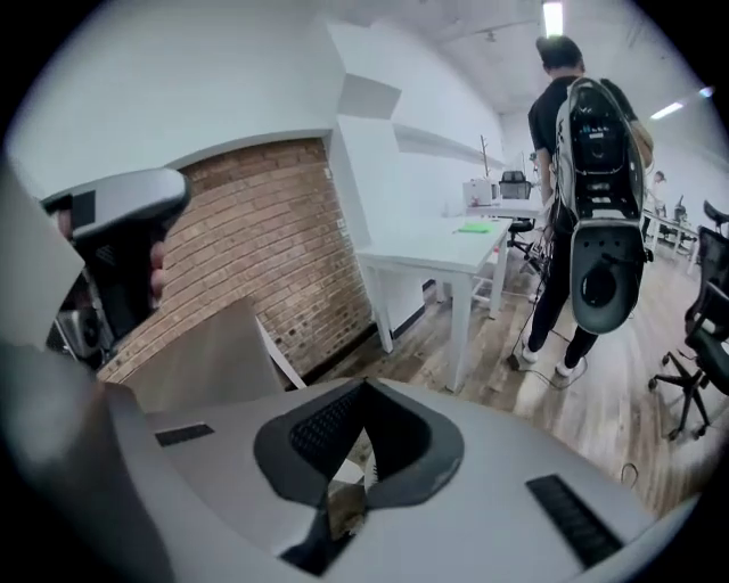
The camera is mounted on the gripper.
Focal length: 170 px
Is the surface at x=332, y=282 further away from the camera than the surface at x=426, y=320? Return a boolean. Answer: False
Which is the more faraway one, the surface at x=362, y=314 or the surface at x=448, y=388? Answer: The surface at x=362, y=314.
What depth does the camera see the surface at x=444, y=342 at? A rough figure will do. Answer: 111 centimetres.
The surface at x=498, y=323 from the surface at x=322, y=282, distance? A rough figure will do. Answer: 127 centimetres.
